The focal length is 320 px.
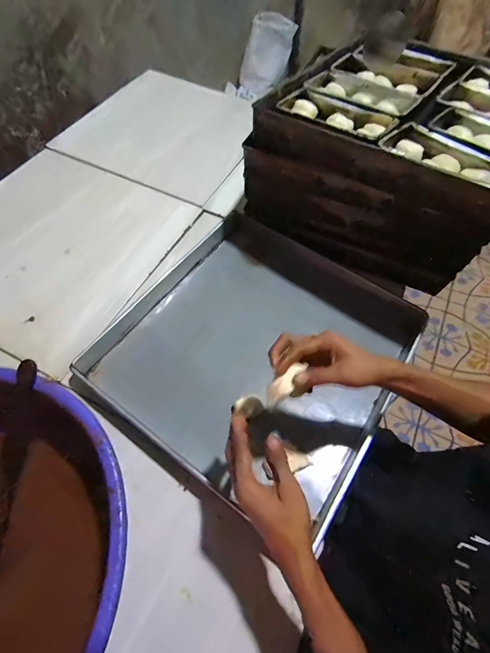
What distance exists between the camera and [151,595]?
1.440 ft

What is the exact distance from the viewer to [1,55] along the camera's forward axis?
1081 millimetres

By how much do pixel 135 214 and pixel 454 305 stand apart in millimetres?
1728

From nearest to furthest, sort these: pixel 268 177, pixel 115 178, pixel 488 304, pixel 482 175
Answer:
1. pixel 482 175
2. pixel 268 177
3. pixel 115 178
4. pixel 488 304

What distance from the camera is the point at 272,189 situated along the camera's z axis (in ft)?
2.06

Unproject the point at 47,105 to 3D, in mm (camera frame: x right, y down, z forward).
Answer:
(-764, -855, 1239)

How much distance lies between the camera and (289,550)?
0.31 m

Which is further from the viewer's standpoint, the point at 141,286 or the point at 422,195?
the point at 141,286

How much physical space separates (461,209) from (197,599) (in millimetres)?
675

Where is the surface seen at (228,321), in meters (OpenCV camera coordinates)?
(-0.032, -0.010, 0.613)

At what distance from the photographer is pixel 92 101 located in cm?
134.7

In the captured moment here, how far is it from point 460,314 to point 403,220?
1554mm

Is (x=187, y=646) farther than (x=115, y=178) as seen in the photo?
No

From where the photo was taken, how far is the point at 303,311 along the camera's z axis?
61.5 cm

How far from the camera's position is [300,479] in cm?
47.7

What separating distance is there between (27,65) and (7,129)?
25.0 cm

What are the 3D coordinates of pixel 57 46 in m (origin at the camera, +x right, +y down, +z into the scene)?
(-0.699, -1.044, 1.196)

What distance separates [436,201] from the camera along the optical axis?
468 mm

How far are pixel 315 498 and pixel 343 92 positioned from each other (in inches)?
29.44

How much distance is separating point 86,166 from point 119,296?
356mm

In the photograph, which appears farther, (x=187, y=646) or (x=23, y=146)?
(x=23, y=146)

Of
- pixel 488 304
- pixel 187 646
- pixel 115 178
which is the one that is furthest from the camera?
pixel 488 304

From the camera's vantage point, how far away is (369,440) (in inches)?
19.07
